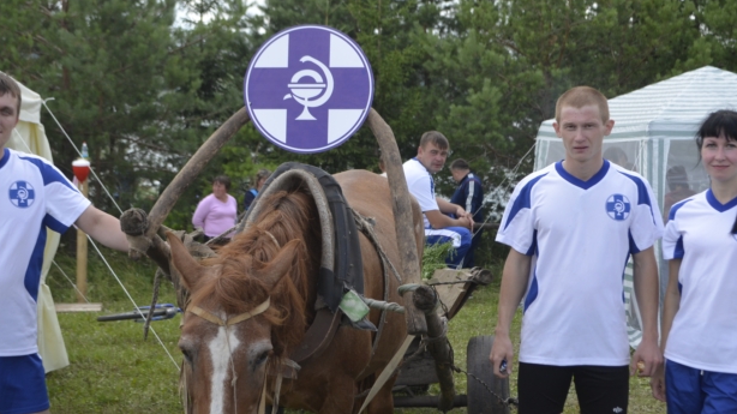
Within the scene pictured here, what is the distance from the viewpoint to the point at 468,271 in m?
4.47

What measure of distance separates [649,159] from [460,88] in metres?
6.54

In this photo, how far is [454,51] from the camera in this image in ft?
43.7

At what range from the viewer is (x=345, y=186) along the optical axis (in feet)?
16.5

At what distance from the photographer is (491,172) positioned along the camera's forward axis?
513 inches

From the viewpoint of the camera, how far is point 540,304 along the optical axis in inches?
116

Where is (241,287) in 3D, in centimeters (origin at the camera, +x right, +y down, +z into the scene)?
(-40, 25, 253)

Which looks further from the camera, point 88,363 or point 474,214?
point 474,214

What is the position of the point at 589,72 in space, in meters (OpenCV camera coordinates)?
(3.57, -2.16, 13.13)

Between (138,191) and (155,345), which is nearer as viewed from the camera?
(155,345)

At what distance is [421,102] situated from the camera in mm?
13669

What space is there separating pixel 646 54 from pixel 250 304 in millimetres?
11575

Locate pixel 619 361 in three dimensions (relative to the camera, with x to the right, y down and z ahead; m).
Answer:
(0.90, 0.56, 2.90)

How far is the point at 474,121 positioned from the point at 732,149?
9.47 metres

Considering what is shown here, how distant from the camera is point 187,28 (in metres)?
14.3

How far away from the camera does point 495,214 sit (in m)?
13.1

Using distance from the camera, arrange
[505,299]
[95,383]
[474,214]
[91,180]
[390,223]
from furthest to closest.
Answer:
1. [91,180]
2. [474,214]
3. [95,383]
4. [390,223]
5. [505,299]

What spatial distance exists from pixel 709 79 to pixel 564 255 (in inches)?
271

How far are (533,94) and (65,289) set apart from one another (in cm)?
756

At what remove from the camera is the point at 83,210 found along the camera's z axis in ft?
10.2

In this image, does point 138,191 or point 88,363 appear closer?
point 88,363

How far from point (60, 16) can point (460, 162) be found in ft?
21.4

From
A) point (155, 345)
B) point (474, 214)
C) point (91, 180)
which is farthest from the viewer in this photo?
point (91, 180)
